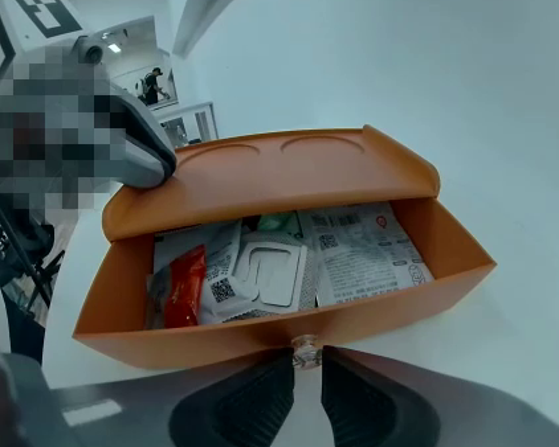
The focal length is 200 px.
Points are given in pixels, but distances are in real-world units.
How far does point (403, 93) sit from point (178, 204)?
0.44m

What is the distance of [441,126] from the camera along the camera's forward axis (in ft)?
0.93

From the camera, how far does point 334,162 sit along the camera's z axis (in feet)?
0.53

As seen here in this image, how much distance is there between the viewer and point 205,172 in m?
0.17

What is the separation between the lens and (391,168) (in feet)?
0.50

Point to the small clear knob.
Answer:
(306, 349)

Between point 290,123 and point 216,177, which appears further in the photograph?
point 290,123

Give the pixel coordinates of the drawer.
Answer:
(220, 331)

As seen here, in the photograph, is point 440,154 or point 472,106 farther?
point 440,154

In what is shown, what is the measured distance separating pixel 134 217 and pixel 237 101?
131.3cm

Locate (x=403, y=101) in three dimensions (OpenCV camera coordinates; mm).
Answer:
(240, -261, 336)

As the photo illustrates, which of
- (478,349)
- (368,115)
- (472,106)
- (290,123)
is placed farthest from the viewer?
(290,123)

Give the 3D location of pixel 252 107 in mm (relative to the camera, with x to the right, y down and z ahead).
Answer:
(-158, -627, 1039)

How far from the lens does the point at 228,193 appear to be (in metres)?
0.15

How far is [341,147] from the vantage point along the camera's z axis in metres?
0.19

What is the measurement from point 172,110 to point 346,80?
1800 mm

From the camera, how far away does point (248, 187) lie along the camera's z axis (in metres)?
0.15

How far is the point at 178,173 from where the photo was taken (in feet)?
0.59

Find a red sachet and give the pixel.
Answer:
(183, 287)

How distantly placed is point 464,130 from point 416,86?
0.411 ft
